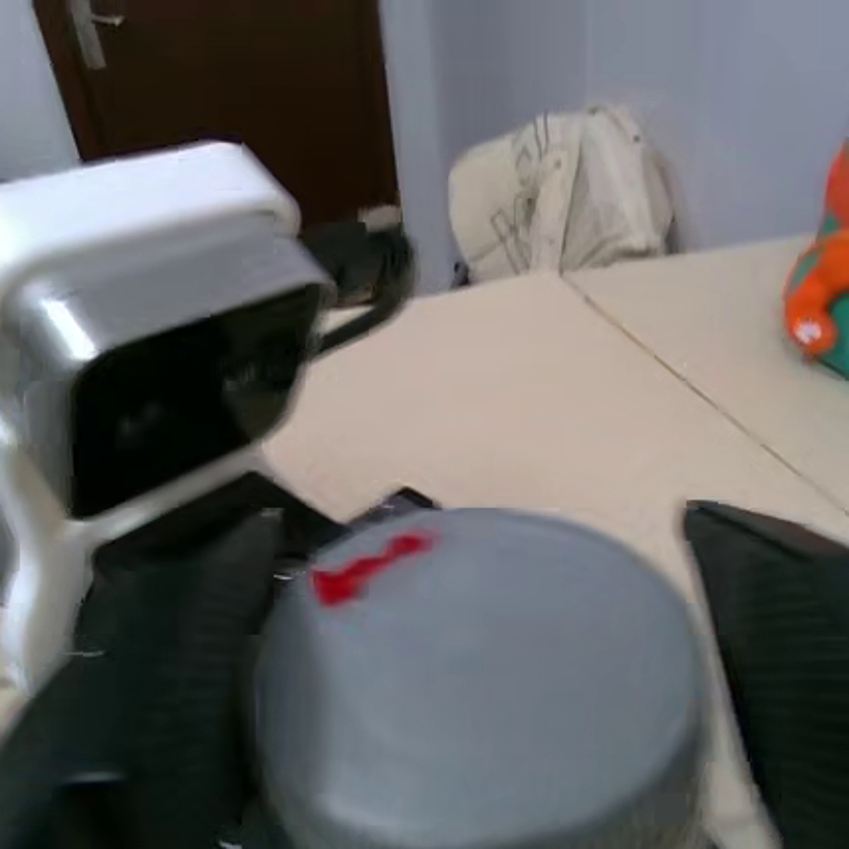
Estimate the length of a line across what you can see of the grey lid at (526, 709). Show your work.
Actual size: about 4.3 cm
Edges: (256, 709), (703, 709)
Size in the image = 703 - 256 = 447 px
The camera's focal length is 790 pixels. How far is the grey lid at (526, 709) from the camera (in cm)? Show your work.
Depth = focal length * actual size / size in the image = 790 * 4.3 / 447 = 7.6 cm
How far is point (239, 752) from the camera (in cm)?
7.8
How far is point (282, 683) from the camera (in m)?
0.080
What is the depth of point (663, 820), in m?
0.068
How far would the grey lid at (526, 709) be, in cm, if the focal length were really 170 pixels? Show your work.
Depth = focal length * actual size / size in the image = 170 * 4.3 / 447 = 1.6 cm
